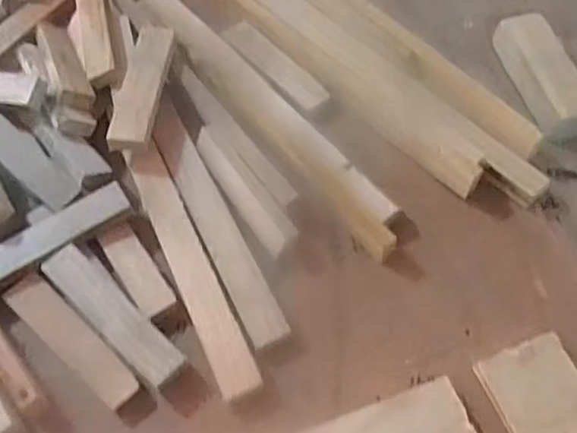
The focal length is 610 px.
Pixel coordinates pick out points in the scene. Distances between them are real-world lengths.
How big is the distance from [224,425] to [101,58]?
0.412 metres

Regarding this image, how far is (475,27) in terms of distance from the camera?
0.757 metres

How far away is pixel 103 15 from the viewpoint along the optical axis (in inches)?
27.44

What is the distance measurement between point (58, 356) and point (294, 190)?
265mm

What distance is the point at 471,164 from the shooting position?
0.599 metres

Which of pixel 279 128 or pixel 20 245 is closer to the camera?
pixel 20 245

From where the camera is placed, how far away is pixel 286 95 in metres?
0.695

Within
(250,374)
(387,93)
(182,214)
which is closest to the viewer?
(250,374)

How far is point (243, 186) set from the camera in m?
0.615

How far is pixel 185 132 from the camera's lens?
2.153ft

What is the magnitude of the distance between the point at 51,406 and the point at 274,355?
19.9cm

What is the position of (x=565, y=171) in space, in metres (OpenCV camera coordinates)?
(0.297, -0.048, 0.652)

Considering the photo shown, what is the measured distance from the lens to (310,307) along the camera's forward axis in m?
0.571

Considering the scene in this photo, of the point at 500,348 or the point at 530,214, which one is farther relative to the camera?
the point at 530,214

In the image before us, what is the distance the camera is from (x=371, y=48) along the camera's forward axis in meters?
0.698

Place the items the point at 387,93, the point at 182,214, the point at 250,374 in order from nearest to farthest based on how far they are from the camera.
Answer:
the point at 250,374, the point at 182,214, the point at 387,93

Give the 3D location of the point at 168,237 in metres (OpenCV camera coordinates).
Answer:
(-0.117, 0.020, 0.595)

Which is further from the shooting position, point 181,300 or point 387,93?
point 387,93

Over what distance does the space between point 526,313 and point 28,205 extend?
49.3 cm

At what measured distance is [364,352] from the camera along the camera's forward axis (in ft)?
1.821

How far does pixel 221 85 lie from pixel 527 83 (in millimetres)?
343

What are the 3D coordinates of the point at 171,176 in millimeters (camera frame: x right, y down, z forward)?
(-121, -41, 631)

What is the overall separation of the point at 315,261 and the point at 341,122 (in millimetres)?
174
